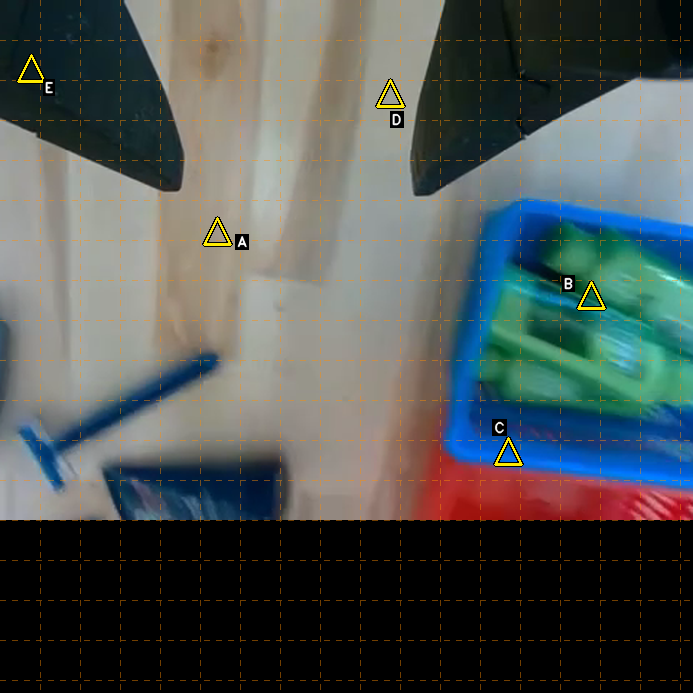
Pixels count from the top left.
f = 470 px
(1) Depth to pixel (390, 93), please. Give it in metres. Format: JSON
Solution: {"answer_m": 0.223}
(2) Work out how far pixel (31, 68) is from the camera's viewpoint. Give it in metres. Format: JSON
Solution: {"answer_m": 0.061}
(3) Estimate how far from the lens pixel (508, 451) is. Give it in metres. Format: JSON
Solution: {"answer_m": 0.213}
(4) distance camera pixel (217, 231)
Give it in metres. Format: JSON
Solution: {"answer_m": 0.241}
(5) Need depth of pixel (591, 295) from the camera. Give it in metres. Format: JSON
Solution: {"answer_m": 0.222}
